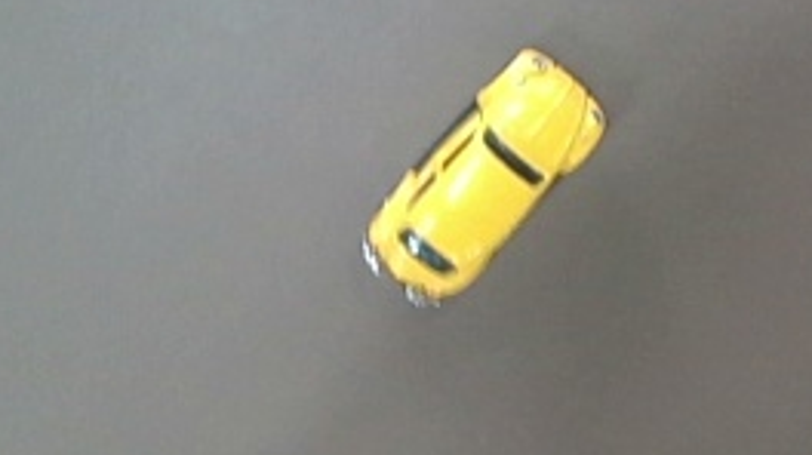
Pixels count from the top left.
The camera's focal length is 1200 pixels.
I'm about to grab the yellow beetle car at (530, 130). How wide is it? Tell me briefly.
Roughly 4.7 centimetres.
What's your best estimate of how long the yellow beetle car at (530, 130) is? Tell me briefly.
About 10.8 centimetres, I think.
From this vantage point, how far off is the yellow beetle car at (530, 130)? Tell me briefly.
About 46.3 centimetres.
